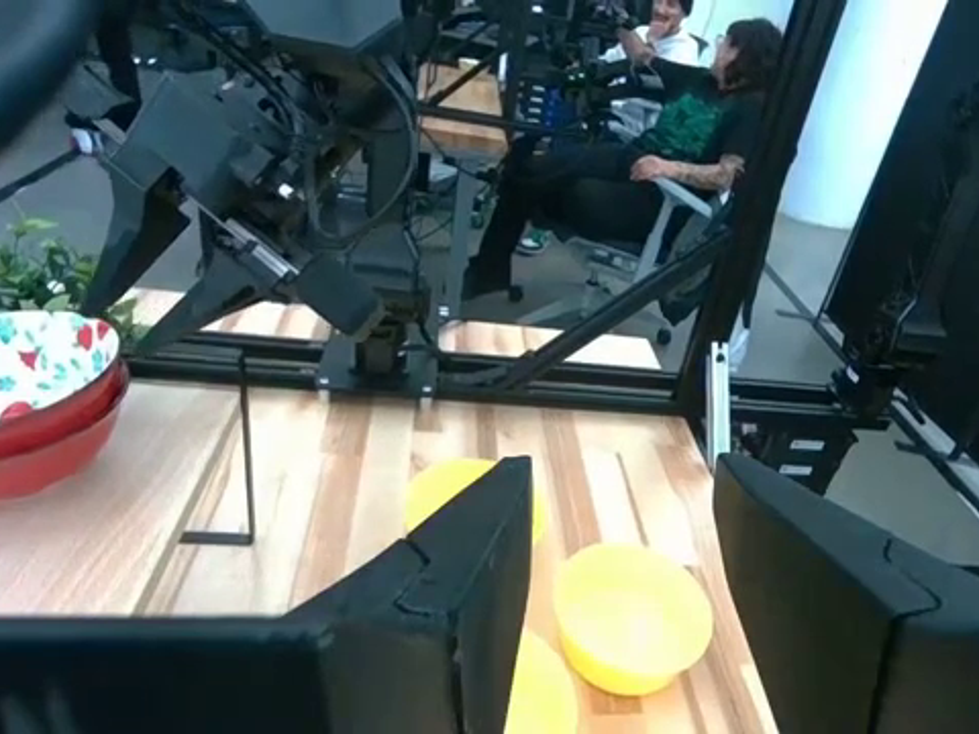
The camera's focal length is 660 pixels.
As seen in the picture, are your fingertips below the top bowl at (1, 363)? yes
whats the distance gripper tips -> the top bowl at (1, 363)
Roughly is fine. about 416 millimetres
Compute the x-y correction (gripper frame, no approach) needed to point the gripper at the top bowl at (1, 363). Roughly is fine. 329 millimetres left, then 64 millimetres down
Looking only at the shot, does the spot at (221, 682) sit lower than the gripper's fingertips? yes
